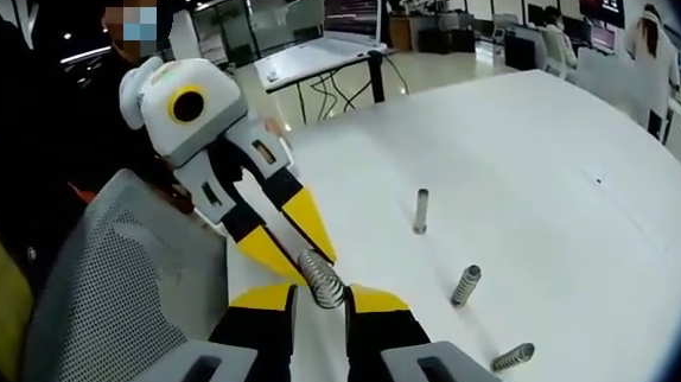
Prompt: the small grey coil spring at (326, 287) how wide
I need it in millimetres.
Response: about 15 millimetres

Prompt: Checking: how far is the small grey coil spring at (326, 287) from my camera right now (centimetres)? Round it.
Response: about 11 centimetres

